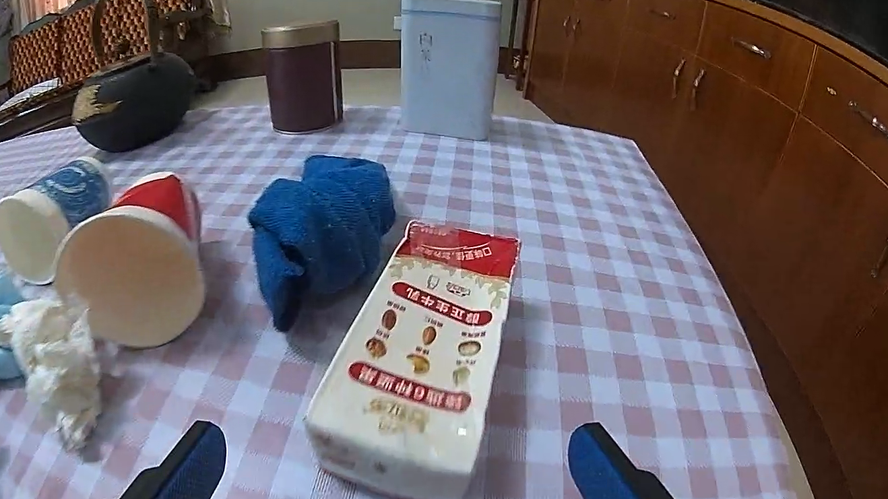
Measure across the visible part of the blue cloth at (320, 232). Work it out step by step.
Real size ~ 5.6 cm
Opposite edges: (283, 179), (354, 282)
Size in pixels = sqrt((354 - 283)**2 + (282 - 179)**2) = 125 px
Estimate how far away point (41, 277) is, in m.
0.21
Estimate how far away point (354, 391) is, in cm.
11.9
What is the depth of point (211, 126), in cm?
38.1
